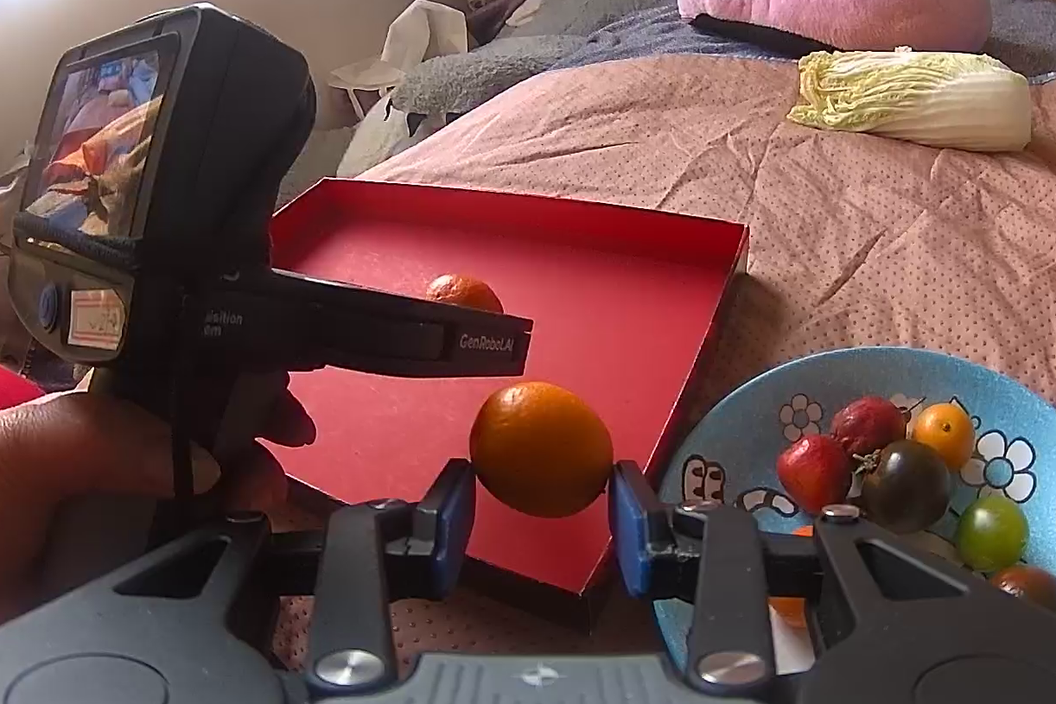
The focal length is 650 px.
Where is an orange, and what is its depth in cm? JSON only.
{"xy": [541, 447], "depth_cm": 13.1}
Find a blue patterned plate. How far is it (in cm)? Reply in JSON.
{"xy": [1030, 455], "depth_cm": 22.3}
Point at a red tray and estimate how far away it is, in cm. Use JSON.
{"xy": [618, 288], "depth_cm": 37.4}
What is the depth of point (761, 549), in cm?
8.4
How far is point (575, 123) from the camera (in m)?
0.549
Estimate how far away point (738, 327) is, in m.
0.333
